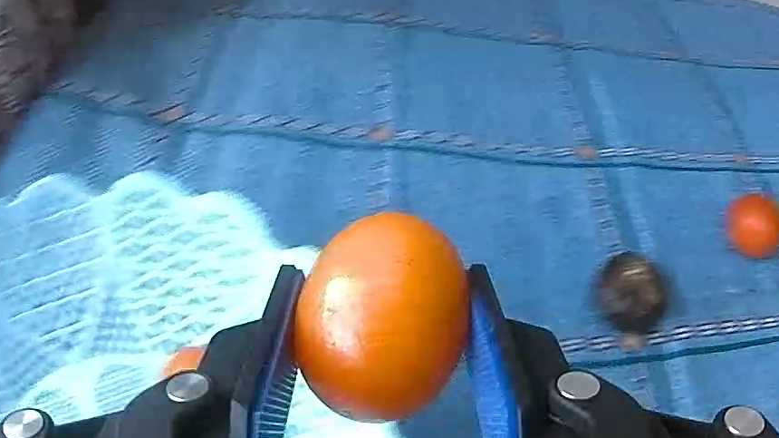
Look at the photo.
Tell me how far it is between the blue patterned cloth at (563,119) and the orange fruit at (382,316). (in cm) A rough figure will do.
29
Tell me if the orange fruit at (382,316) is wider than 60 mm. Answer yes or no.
No
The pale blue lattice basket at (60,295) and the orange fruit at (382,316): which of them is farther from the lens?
pale blue lattice basket
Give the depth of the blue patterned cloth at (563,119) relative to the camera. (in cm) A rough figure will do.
35
